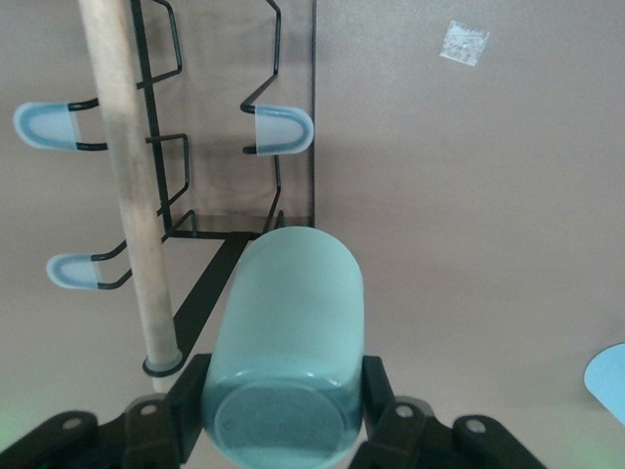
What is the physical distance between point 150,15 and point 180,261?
20.2 cm

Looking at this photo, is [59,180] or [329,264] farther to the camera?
[59,180]

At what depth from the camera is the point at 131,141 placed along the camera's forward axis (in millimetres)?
140

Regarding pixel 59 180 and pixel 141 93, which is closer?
pixel 141 93

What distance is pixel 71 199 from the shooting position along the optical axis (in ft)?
1.094

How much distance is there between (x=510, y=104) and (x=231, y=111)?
21.7cm

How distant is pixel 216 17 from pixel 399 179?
0.187 metres

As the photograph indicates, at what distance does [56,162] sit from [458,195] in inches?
13.57

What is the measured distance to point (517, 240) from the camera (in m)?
0.333

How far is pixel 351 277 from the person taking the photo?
0.557 ft

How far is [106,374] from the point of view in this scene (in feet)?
1.348

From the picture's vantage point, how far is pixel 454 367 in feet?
1.280

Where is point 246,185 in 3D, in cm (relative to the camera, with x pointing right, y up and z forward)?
(-5.8, 4.3, 32.3)

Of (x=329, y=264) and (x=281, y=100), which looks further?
(x=281, y=100)

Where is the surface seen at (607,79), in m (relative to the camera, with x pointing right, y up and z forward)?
(0.219, 0.117, 0.280)

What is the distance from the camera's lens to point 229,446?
128 millimetres

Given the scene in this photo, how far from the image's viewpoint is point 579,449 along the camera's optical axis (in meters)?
0.429

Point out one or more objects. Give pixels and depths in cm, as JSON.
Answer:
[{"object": "grey-tipped peg", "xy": [280, 129], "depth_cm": 16.2}, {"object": "pale mint-green cup", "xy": [288, 337], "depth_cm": 12.7}]
